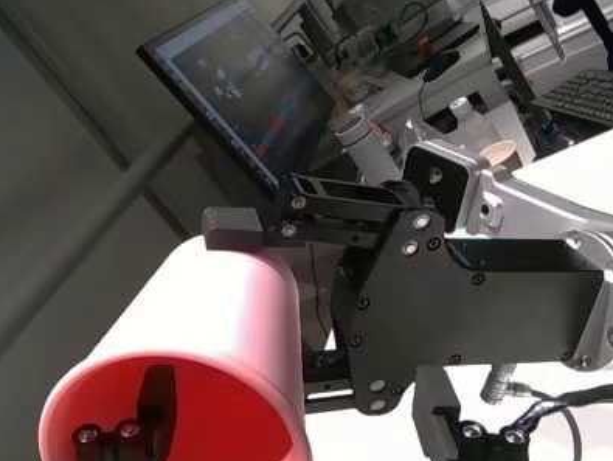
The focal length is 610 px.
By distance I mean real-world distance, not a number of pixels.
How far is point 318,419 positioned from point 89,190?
862 millimetres

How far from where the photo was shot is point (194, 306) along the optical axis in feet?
0.504

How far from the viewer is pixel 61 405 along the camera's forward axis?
14.1 cm

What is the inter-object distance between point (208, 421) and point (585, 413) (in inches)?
12.86

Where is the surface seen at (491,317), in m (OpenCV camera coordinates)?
(0.068, 0.032, 0.231)

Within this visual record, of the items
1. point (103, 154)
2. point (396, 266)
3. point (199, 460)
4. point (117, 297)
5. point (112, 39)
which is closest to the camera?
point (199, 460)

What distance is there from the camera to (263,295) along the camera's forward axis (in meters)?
0.173

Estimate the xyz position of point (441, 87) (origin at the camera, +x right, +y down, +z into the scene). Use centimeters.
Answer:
(31.7, -33.8, 145.6)

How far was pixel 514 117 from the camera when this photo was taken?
50.81 inches

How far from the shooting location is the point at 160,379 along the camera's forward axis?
170mm

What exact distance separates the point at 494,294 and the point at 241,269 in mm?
98

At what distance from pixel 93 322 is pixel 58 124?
446 millimetres

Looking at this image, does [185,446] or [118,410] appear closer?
[118,410]

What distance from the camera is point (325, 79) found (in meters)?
2.029

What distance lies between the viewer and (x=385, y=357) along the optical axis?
0.759ft

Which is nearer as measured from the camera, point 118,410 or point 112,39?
point 118,410

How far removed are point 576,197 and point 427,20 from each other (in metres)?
1.640

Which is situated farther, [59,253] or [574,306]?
[59,253]

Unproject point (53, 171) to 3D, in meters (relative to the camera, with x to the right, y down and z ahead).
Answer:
(-0.513, -0.119, 1.194)

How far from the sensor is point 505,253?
233mm

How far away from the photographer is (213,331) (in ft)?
0.466

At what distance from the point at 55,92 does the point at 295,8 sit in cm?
131.7

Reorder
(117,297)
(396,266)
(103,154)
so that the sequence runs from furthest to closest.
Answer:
(103,154) > (117,297) > (396,266)
